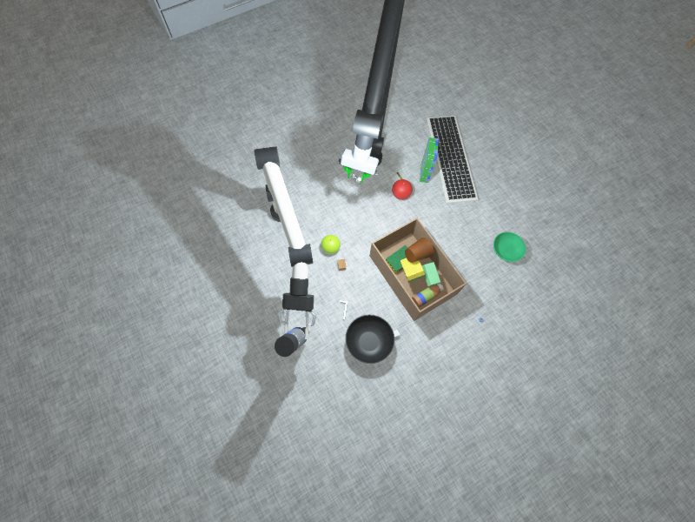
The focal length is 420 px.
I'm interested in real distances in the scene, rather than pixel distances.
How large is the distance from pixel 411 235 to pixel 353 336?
18.29 inches

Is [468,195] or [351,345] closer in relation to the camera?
[351,345]

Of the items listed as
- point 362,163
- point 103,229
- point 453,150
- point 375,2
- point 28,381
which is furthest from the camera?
point 375,2

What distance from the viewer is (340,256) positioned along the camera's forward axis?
1.61m

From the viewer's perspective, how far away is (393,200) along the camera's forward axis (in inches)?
67.23

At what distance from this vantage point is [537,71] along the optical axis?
199.6 cm

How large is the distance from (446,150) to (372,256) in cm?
59.8

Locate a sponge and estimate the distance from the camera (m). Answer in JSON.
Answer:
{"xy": [413, 270], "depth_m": 1.484}

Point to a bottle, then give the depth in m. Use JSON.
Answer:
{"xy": [290, 341], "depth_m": 1.201}

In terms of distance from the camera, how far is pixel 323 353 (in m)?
1.47

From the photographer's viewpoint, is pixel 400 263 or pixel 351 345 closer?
pixel 351 345

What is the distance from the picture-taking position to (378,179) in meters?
1.74

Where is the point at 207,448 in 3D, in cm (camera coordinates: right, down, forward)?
(-45.0, 60.0, 134.2)

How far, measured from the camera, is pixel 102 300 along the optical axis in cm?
151.9

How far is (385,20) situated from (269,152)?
48.5cm

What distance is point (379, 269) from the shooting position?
1.58 meters

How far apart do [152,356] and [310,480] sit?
0.68 meters

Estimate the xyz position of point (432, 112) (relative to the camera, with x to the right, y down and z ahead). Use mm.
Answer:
(382, -667, 1886)

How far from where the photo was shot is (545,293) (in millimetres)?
1570
